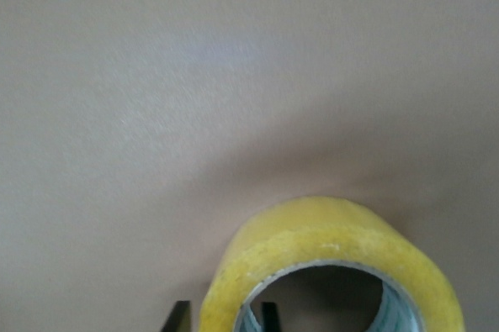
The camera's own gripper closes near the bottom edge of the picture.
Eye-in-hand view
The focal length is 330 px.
### Where is the tape at (331, 294) left-right relative to the gripper fingers, and how far?
58 mm right.

### Could you estimate how far the tape at (331, 294) is from the camera?
Around 187 mm.

